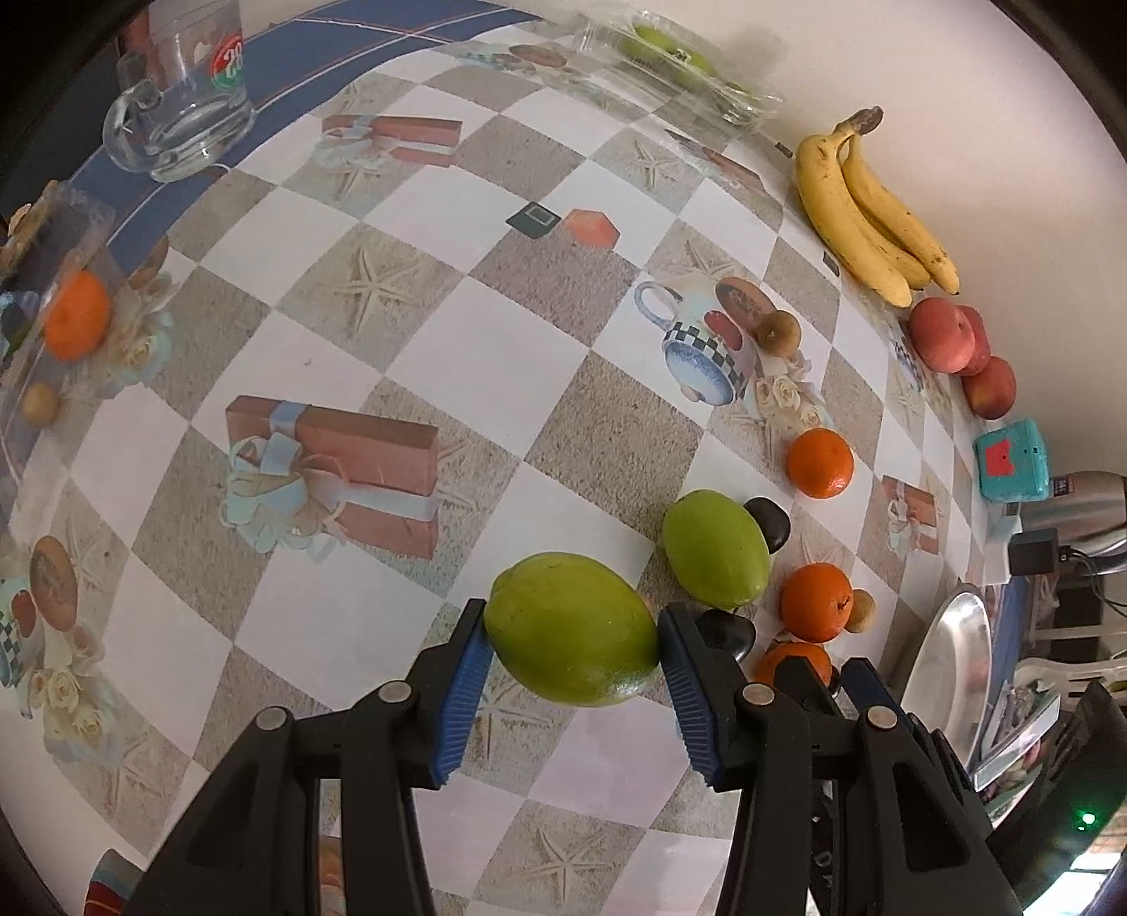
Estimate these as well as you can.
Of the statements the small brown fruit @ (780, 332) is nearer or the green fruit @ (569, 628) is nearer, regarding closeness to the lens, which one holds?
The green fruit is nearer.

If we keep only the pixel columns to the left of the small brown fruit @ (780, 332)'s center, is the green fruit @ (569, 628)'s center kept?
Yes.

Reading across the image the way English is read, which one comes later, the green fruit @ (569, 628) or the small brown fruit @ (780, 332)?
The small brown fruit.

